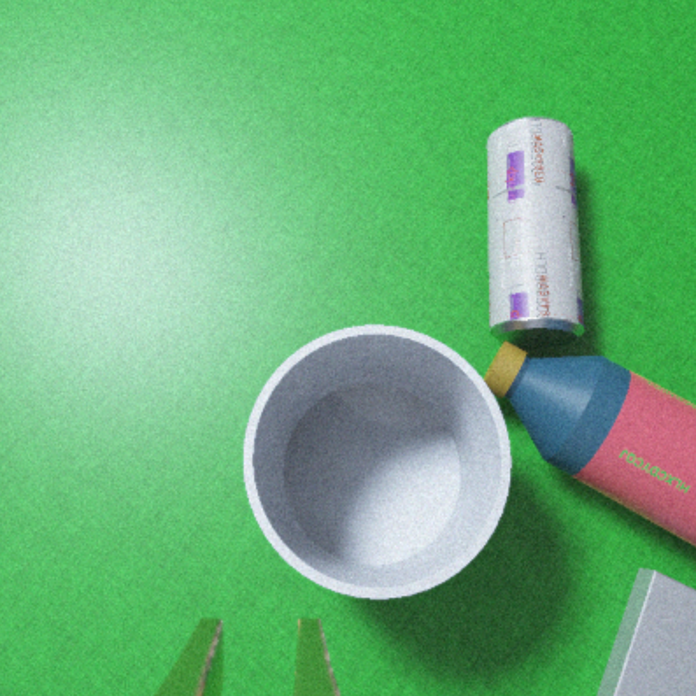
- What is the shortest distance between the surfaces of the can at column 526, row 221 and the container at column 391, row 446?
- 48 mm
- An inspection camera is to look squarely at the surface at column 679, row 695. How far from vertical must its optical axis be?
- 0 deg
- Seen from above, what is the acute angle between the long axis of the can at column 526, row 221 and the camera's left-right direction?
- 87 deg
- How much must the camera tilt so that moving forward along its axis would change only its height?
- 14 deg
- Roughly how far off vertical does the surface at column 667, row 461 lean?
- 72 deg
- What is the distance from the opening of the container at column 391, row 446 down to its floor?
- 101 mm
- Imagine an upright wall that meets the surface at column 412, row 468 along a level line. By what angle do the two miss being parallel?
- 90 deg
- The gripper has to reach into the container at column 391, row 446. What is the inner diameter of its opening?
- 110 mm
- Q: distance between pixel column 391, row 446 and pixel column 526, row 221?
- 152 mm
